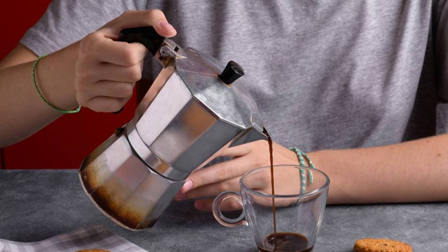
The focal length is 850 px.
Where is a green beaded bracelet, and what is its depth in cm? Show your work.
Position in the image: (42, 96)
Edges: (32, 65), (65, 113)
Size in the image = sqrt((65 - 32)**2 + (113 - 65)**2) = 58 px
Physical size ~ 6.4 cm
Depth = focal length * physical size / size in the image = 850 * 6.4 / 58 = 93.8 cm
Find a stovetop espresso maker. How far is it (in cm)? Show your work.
Position in the image: (169, 132)
Edges: (106, 214), (230, 62)
Size in the image = sqrt((230 - 106)**2 + (214 - 62)**2) = 196 px
Physical size ~ 16.9 cm
Depth = focal length * physical size / size in the image = 850 * 16.9 / 196 = 73.3 cm
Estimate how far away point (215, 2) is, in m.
1.043
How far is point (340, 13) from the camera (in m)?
1.047
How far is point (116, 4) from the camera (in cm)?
100.7
